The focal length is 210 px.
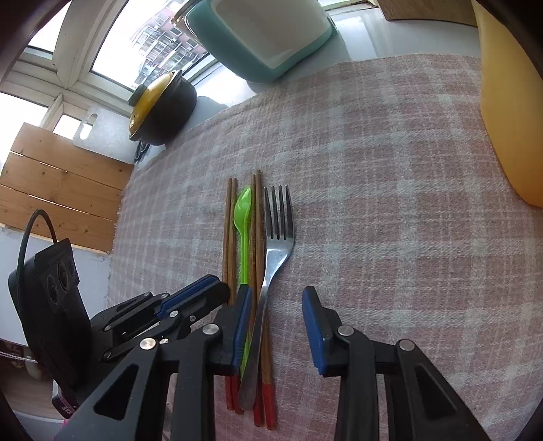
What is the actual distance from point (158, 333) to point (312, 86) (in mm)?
248

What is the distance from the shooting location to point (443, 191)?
0.305 ft

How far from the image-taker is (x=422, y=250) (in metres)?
0.10

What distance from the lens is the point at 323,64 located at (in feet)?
0.56

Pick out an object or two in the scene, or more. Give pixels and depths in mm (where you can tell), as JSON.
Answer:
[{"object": "yellow lid", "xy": [149, 103], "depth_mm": 261}, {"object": "steel fork", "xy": [277, 247], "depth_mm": 152}, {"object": "yellow cup", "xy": [509, 108]}, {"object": "green plastic spoon", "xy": [243, 210], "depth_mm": 168}, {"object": "pink checked cloth", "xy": [390, 210], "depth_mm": 112}]

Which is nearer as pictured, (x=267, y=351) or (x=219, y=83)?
(x=267, y=351)

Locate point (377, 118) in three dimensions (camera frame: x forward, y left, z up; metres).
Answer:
(0.125, -0.079, 0.089)

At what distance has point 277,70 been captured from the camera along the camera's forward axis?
0.579 feet

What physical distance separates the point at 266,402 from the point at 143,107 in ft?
1.47

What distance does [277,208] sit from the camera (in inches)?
6.22

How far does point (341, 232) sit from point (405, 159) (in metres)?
0.07

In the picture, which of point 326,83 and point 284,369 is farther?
point 326,83

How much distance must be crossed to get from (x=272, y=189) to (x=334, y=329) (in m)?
0.12

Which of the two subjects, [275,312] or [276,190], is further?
[276,190]

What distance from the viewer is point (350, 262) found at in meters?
0.12

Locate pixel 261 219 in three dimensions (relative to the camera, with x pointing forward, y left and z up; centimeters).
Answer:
(16.3, 0.9, 1.3)

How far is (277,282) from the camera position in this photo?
0.15m

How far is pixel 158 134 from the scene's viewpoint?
315mm
